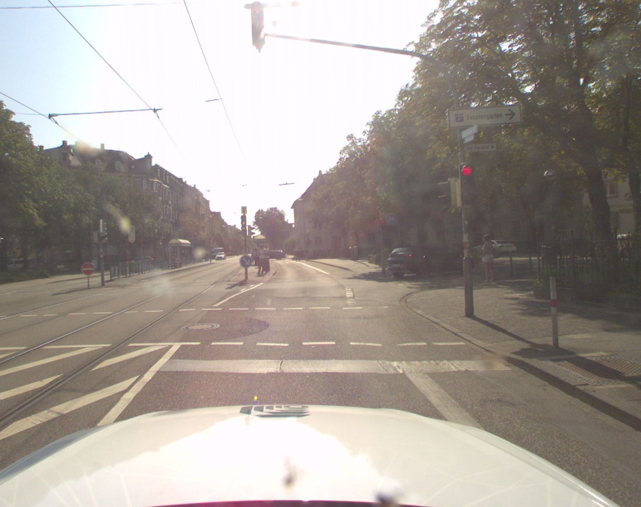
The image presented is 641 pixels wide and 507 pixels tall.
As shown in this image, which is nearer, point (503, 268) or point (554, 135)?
point (554, 135)

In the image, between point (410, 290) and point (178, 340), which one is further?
point (410, 290)

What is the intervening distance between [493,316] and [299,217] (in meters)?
69.3

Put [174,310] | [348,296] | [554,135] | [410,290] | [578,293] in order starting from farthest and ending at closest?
[554,135], [410,290], [348,296], [174,310], [578,293]

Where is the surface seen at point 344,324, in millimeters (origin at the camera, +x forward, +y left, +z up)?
(8365, -420, -1378)

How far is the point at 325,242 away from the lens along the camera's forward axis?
76269 millimetres

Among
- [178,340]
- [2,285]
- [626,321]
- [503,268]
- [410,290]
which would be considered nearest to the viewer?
[178,340]

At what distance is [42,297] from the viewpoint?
1583 centimetres

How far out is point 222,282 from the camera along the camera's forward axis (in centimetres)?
2028

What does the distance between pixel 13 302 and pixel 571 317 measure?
56.0 ft

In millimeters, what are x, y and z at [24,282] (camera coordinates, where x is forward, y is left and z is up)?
(27863, 21402, -2049)

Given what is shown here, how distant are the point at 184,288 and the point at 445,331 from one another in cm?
1232

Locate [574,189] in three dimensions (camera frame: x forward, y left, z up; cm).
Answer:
(3977, -2180, 556)

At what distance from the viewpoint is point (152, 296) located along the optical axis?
14428mm

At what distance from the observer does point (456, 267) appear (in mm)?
20519

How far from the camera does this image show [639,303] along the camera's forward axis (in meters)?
8.03

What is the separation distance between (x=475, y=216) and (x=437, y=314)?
179ft

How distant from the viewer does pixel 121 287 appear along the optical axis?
770 inches

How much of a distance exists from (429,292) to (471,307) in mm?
3897

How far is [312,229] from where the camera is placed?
76.8 metres

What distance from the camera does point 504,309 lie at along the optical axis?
935 centimetres

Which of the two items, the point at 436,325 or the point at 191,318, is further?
the point at 191,318

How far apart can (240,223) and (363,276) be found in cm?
698
